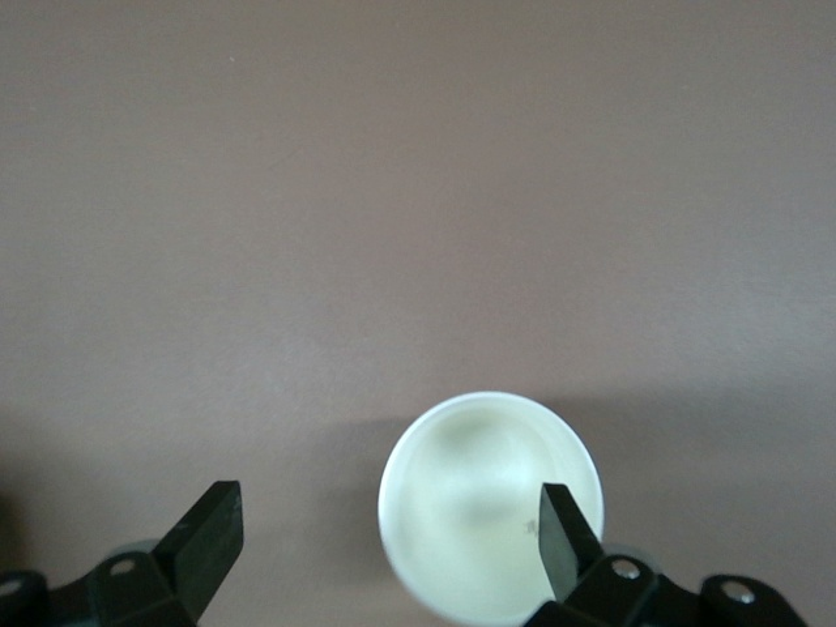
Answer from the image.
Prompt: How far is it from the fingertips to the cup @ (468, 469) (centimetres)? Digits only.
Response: 6.1

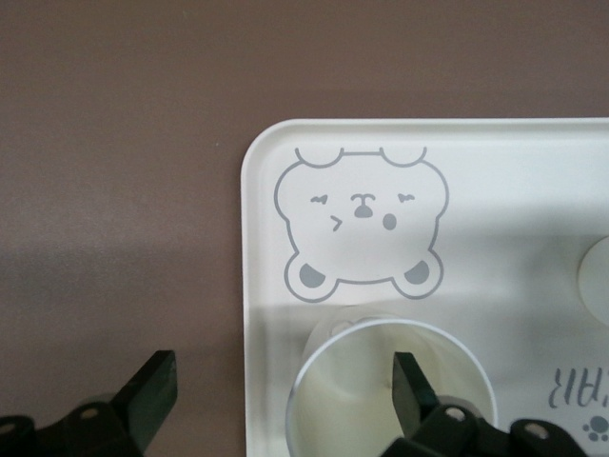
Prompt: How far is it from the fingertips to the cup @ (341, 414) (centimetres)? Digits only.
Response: 6.3

